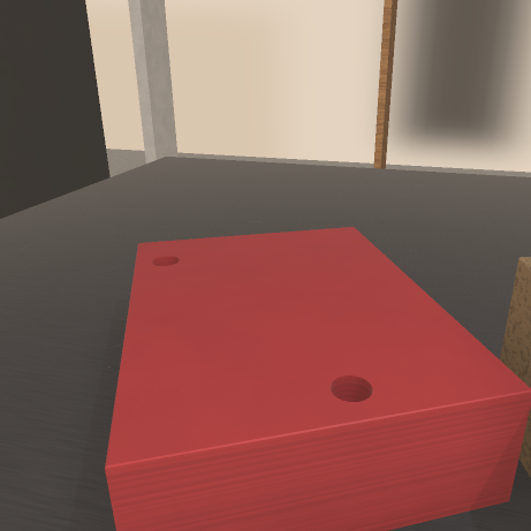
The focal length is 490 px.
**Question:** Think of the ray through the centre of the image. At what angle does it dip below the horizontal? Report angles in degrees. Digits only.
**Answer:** 23

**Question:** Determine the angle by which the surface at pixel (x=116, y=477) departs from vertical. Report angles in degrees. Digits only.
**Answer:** 0

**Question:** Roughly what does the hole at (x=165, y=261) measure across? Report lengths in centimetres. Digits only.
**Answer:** 1.6

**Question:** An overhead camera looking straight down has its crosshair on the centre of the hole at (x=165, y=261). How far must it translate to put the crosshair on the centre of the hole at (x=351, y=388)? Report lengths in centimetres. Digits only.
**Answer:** 15.7

